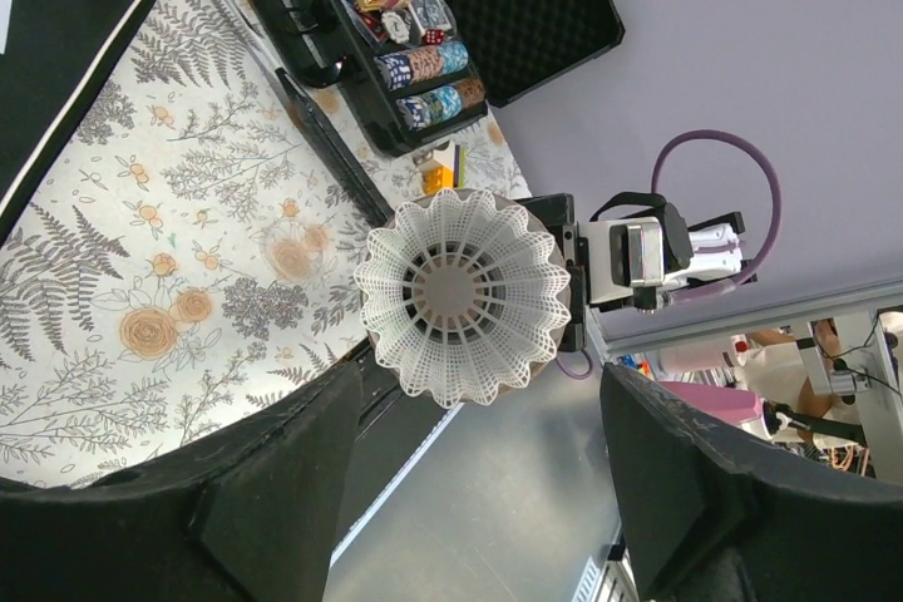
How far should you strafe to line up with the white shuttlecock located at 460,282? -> Left 0.008 m.
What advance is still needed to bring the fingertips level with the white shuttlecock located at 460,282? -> About 0.042 m.
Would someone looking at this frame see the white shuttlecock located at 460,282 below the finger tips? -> No.
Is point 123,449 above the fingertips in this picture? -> No.
